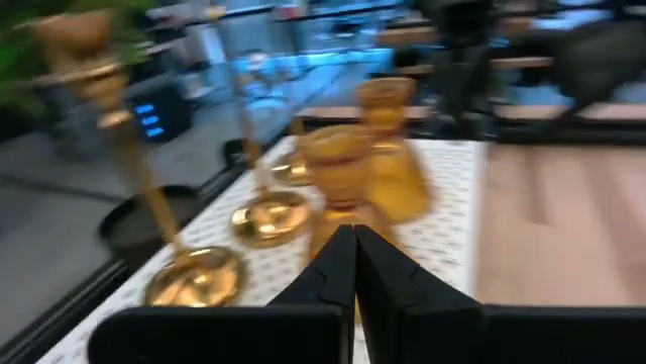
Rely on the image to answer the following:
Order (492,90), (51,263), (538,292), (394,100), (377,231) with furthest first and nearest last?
(51,263) → (492,90) → (538,292) → (394,100) → (377,231)

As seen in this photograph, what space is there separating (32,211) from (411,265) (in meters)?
3.44

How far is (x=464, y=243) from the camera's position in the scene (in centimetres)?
22.0

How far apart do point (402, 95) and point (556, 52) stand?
279 mm

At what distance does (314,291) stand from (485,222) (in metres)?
0.45

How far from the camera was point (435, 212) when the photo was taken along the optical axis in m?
0.25

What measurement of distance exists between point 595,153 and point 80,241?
2.61 meters

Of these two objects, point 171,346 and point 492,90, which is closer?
point 171,346

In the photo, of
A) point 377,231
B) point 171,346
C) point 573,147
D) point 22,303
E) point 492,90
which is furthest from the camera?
point 22,303

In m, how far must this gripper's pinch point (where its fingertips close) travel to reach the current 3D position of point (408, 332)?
0.05

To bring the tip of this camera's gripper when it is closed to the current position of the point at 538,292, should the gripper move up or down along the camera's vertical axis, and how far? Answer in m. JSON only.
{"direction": "down", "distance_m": 0.095}

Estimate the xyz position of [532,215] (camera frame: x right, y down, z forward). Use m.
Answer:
(0.286, 0.042, 0.448)

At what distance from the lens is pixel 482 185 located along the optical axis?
0.53 meters

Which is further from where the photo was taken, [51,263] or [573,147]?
[51,263]

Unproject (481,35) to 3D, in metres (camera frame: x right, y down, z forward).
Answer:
(0.181, -0.173, 0.375)

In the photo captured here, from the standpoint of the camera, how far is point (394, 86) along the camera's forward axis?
0.752 ft

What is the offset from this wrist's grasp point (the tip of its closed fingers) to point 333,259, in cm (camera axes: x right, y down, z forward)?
(-0.8, -0.1, -3.1)

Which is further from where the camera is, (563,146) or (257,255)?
(563,146)

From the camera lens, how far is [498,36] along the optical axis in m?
0.37

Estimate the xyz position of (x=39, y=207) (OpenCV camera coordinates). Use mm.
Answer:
(-2307, 182, 2611)

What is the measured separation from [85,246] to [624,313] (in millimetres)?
2573

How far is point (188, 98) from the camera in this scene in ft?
12.30

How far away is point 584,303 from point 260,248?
0.33 meters

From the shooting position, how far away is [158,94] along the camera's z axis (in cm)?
334.5

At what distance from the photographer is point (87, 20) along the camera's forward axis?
12.8 centimetres

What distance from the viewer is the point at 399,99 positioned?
0.22 m

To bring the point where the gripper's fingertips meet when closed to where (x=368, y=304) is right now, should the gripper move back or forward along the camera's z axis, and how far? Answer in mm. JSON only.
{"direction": "back", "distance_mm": 28}
